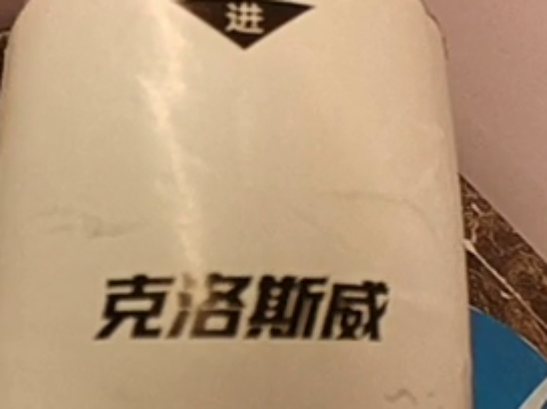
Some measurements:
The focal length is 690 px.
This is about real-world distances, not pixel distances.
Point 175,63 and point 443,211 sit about 3.3 cm from each other.
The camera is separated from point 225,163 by 6.3 cm.
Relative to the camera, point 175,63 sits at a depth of 6.5 cm.
